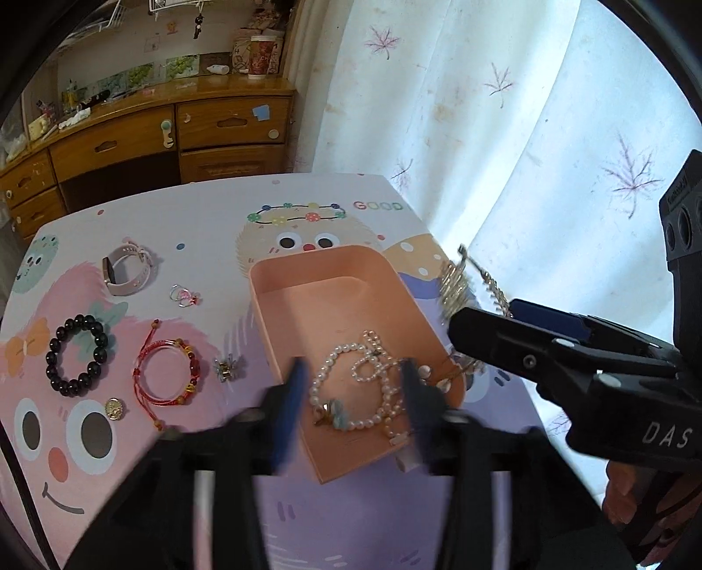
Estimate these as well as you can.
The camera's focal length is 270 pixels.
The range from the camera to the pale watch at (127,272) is 22.7 cm.
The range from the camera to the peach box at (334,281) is 28.2 cm.
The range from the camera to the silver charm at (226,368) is 19.4 cm.
